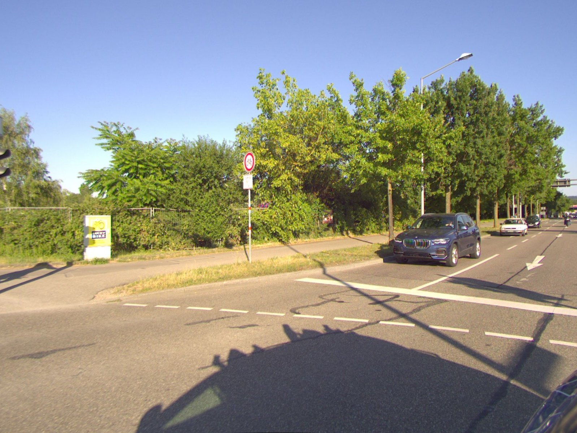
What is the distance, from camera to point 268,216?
1892cm

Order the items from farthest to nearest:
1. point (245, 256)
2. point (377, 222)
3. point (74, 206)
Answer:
point (377, 222)
point (74, 206)
point (245, 256)

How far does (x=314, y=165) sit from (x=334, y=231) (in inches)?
242

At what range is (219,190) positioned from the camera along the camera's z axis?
16.6 metres

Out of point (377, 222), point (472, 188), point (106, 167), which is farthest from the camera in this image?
point (472, 188)

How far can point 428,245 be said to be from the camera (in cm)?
1175

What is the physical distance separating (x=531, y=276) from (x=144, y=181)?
14897 mm

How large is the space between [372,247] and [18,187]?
34718 millimetres

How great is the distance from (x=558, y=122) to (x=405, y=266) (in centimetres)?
3543

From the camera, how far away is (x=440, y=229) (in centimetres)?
1209

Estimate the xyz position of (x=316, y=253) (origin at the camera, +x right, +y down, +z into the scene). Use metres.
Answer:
(1.11, 1.41, 14.20)

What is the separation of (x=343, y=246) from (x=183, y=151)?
853 centimetres

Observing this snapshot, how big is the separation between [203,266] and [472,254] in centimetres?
1062

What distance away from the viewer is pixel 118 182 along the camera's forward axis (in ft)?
52.5

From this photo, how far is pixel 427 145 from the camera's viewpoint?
1546 centimetres

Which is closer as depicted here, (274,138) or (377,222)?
(274,138)

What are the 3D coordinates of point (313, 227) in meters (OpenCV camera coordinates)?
(1.50, 0.66, 21.58)

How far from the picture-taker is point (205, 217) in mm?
16893

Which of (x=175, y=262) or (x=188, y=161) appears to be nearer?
(x=175, y=262)

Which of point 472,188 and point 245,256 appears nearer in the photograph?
point 245,256

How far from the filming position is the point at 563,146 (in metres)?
37.0

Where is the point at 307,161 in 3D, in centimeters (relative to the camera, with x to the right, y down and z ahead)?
(101, -296, 1984)

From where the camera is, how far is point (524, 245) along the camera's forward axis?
1823cm
